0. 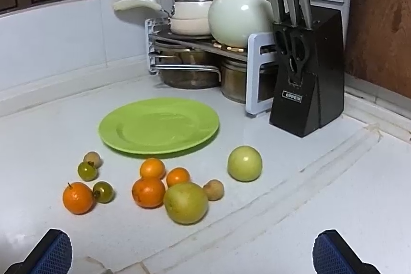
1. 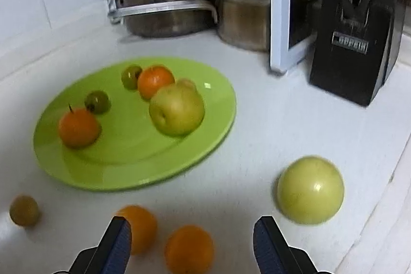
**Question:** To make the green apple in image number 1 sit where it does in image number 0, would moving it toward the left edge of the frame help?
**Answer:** No

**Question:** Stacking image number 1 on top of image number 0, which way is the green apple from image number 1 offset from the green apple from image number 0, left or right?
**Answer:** Left

